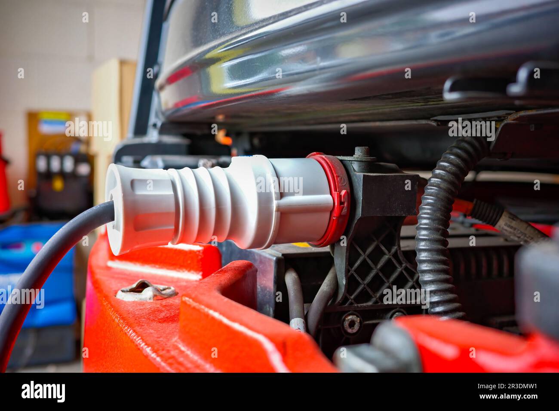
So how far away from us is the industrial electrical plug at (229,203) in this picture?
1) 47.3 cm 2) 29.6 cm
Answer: 1) 47.3 cm
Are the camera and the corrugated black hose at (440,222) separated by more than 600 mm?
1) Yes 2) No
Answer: 2) No
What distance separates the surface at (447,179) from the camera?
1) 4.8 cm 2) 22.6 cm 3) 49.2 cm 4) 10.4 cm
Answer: 3) 49.2 cm
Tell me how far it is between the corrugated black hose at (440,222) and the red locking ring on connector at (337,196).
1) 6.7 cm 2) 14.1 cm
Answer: 1) 6.7 cm
